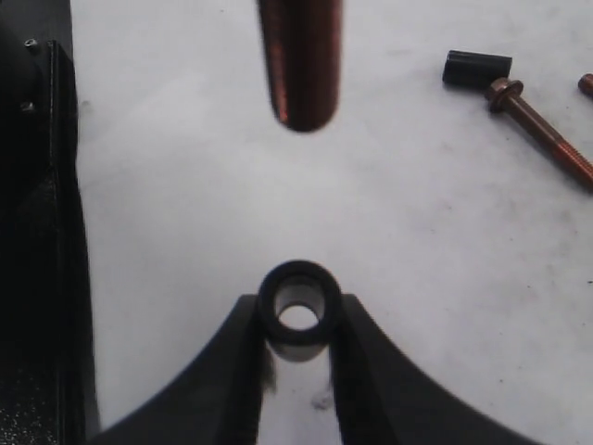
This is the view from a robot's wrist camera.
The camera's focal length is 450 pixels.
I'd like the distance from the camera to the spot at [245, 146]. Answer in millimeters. 264 millimeters.
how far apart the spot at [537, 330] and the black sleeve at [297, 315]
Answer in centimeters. 9.8 centimeters.
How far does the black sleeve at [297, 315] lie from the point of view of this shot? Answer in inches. 7.9 inches.
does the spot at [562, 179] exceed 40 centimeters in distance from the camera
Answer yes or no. No.
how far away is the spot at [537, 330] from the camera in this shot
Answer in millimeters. 185 millimeters.
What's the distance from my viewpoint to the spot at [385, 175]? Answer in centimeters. 23.8 centimeters.
